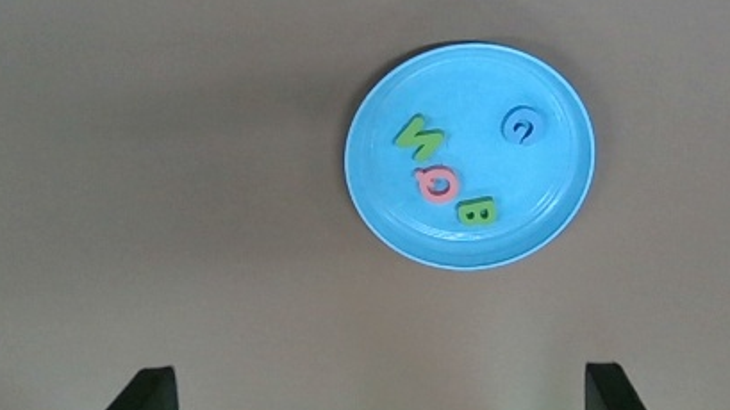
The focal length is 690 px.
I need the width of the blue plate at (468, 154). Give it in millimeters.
198 millimeters
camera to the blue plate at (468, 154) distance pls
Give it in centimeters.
56.9 centimeters
